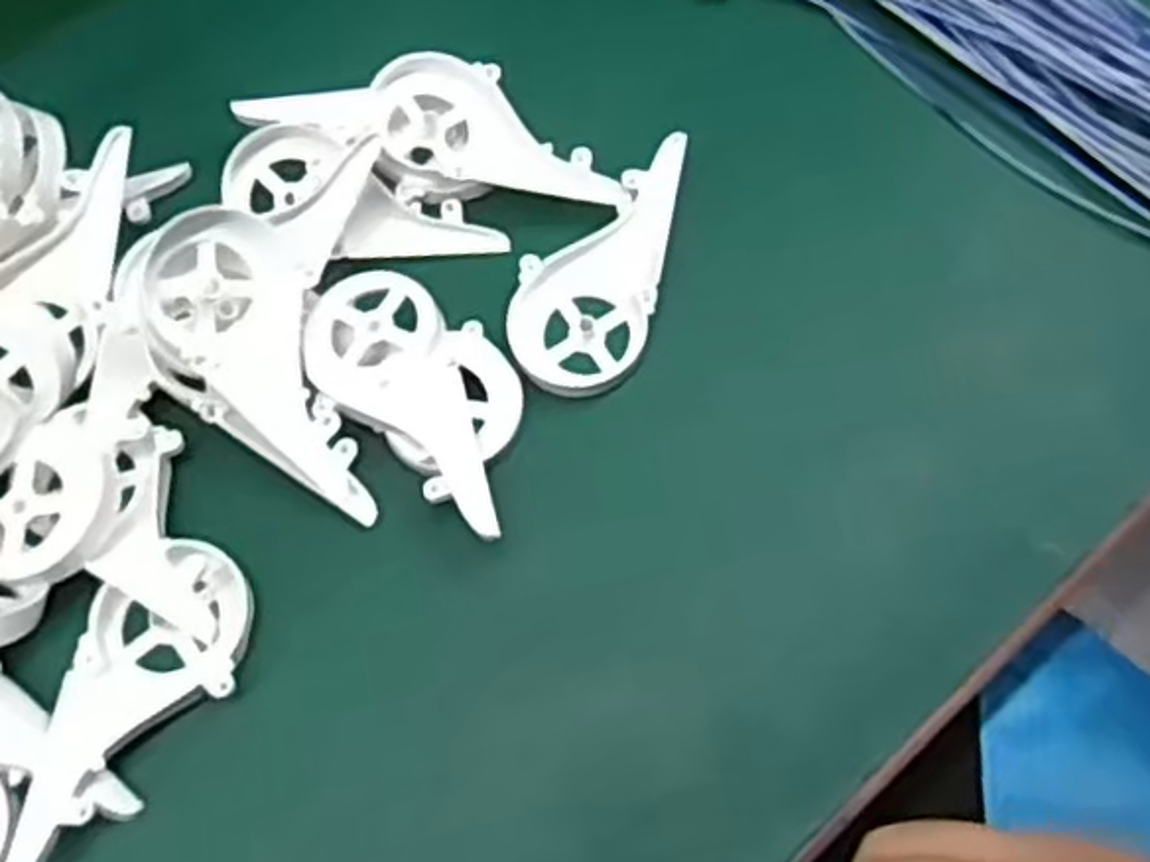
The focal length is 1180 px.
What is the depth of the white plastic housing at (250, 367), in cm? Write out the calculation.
Edge pixels: (258, 217), (355, 523)
Actual size ≈ 9.8 cm
Apparent size = √((355 - 258)² + (523 - 217)²) = 321 px
Distance = focal length × actual size / apparent size = 1180 × 9.8 / 321 = 36.0 cm
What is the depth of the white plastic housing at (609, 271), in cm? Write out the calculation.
Edge pixels: (664, 140), (600, 393)
Actual size ≈ 8.7 cm
Apparent size = √((664 - 600)² + (393 - 140)²) = 261 px
Distance = focal length × actual size / apparent size = 1180 × 8.7 / 261 = 39.3 cm
